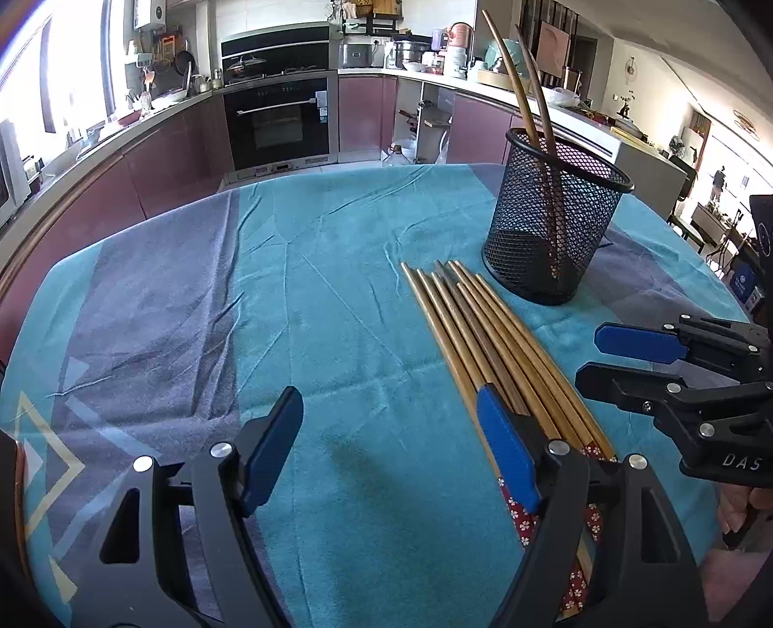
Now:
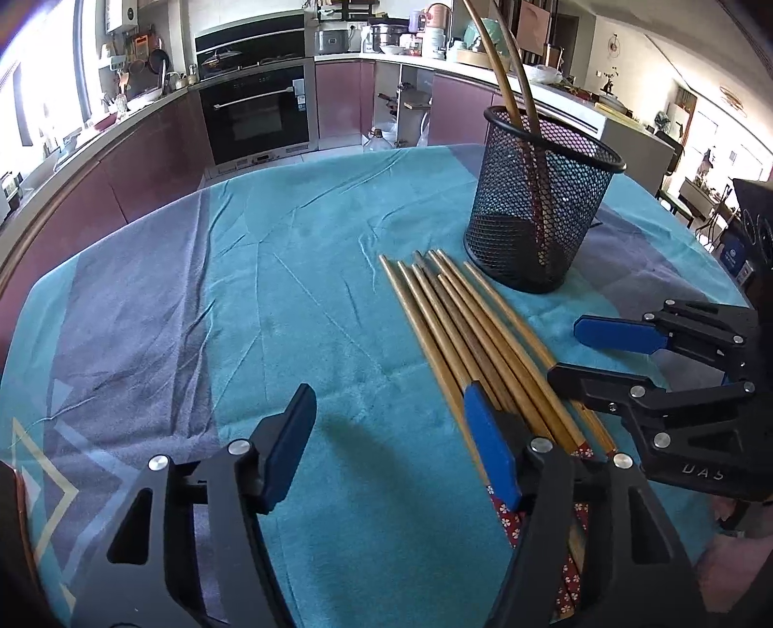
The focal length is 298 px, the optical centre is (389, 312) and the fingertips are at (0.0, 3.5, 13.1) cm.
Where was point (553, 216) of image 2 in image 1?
[566, 231]
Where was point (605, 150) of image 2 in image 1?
[616, 172]
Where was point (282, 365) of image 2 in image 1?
[308, 356]
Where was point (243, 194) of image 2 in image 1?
[272, 197]
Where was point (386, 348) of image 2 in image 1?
[407, 346]
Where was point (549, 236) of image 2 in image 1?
[561, 251]
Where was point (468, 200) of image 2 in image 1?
[487, 216]
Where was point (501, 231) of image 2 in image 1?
[518, 245]
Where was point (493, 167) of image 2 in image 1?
[512, 185]
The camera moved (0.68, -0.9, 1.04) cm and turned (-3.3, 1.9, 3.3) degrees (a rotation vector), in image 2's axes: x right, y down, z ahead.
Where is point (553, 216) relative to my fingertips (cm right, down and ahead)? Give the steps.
Same point in image 1: (566, 231)
Lens distortion: noticeable, but triangulation still works here
With the camera's turn undone = (566, 231) rotated by (3.3, -1.9, -3.3) degrees = (551, 204)
Shift in y = 204 − 216 = -12 px
Pixels from centre = 204 − 312 = -108 px
Depth = (focal length × move down − pixels from centre × move ahead) / shift = (298 × (-0.9) − (-108) × 1.04) / (-12) = (-268.2 − (-112.32)) / (-12) = -155.88 / (-12) = 13.0 cm
Right of the camera ≈ 8.4 cm
Down from the camera ≈ -4.9 cm
From the fingertips = (right, down, depth) − fingertips = (8.4, -4.9, 13.0) − (0.0, 3.5, 13.1) = (8.4, -8.4, -0.1) cm
If I closed now, would that point be between the fingertips? no
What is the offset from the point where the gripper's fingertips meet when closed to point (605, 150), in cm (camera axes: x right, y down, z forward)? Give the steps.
Same point in image 1: (616, 172)
Lens distortion: too large to triangulate
Depth by eye ≈ 13.0 cm
Right of the camera ≈ 13.7 cm
Down from the camera ≈ -10.2 cm
From the fingertips = (right, down, depth) − fingertips = (13.7, -10.2, 13.0) − (0.0, 3.5, 13.1) = (13.7, -13.7, -0.1) cm
If I closed now, would that point be between the fingertips? no
